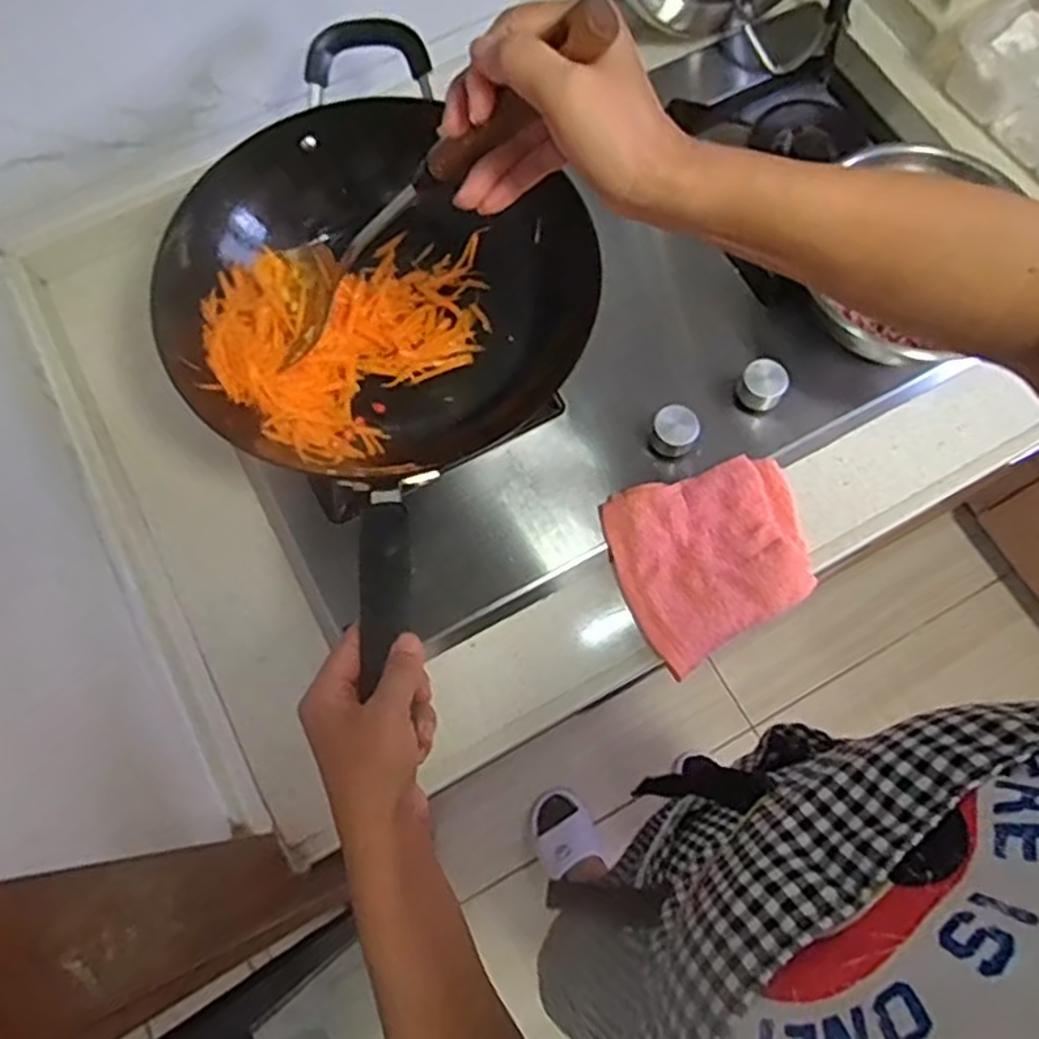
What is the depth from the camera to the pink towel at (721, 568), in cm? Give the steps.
Edges: (629, 487), (686, 676)
Actual size across the view ≈ 15.9 cm
Size in the image = √((686 - 629)² + (676 - 487)²) = 197 px
Focal length ≈ 800 px
Depth = focal length × actual size / size in the image = 800 × 15.9 / 197 = 64.6 cm
